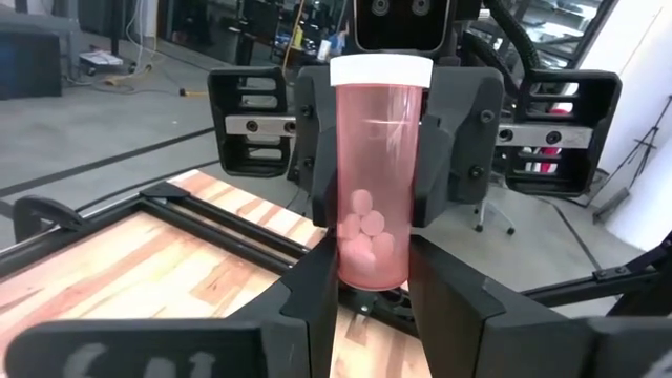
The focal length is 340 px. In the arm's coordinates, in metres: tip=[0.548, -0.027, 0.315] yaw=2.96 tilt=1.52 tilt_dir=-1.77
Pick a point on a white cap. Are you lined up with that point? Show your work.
White cap: at (360, 68)
Where the gripper would land if lowered straight down: (370, 251)
Gap right in the picture: about -0.022 m
Gap up in the picture: about -0.001 m
Picture right, in the arm's axes = (cos(yaw), sin(yaw)) = (cos(2.96), sin(2.96)) = (-0.984, 0.181)
Picture up, in the arm's axes = (-sin(yaw), cos(yaw)) = (-0.181, -0.984)
Move = gap right * picture right + gap up * picture up = -0.022 * (-0.984, 0.181) + (-0.001) * (-0.181, -0.984) = (0.022, -0.003) m
New position = tip + move = (0.548, -0.027) + (0.022, -0.003) = (0.570, -0.030) m
Distance to move = sqrt(0.022^2 + (-0.003)^2) = 0.022 m
Lined up (within 0.02 m)? 0.022 >= 0.02, so no
